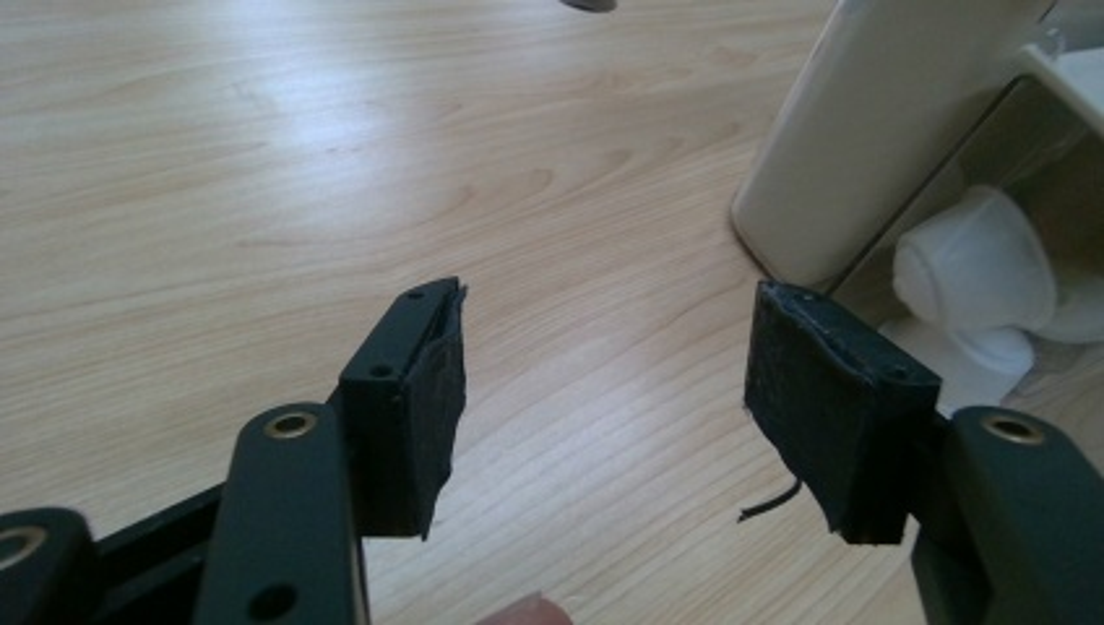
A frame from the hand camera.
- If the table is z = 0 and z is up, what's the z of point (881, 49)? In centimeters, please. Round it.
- Approximately 10 centimetres.
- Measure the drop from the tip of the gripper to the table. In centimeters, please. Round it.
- Approximately 8 centimetres.
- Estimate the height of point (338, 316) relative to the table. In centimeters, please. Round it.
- Approximately 0 centimetres.
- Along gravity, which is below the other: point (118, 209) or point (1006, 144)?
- Point (118, 209).
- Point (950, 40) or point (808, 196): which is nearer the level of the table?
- Point (808, 196).
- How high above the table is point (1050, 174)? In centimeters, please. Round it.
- Approximately 9 centimetres.
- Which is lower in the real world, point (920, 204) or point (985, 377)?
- Point (985, 377).
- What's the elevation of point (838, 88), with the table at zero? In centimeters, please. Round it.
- Approximately 9 centimetres.
